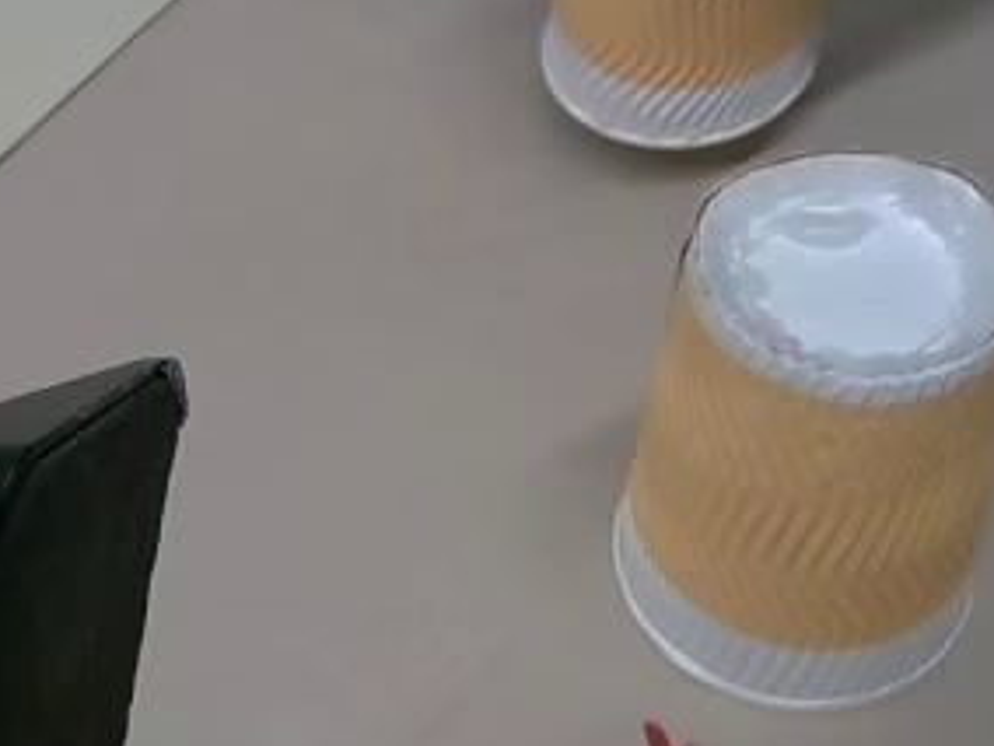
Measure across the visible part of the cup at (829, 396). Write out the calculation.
Real size ~ 9.9 cm
Opposite edges: (762, 703), (882, 155)
Size in the image = sqrt((882 - 762)**2 + (703 - 155)**2) = 561 px
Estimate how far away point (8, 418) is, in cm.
8.5
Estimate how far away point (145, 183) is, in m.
0.349
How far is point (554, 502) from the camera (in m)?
0.281
